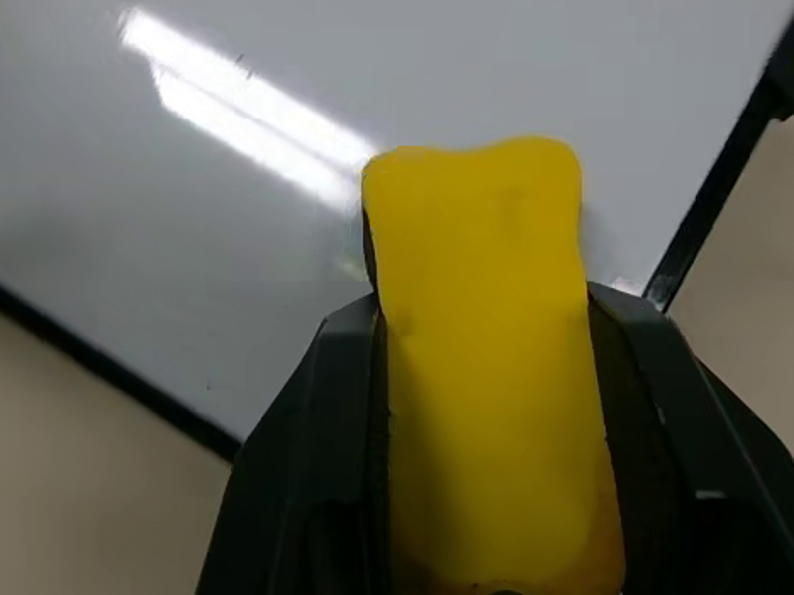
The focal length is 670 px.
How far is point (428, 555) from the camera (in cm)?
8.1
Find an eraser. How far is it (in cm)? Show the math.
Pixel: (484, 355)
Edges: (475, 150), (510, 594)
Size in pixels = √((510 - 475)² + (594 - 150)²) = 445 px
Real size ≈ 6.1 cm
Distance = focal length × real size / size in pixels = 670 × 6.1 / 445 = 9.2 cm
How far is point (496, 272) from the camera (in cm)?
9.4
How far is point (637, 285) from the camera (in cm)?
11.9
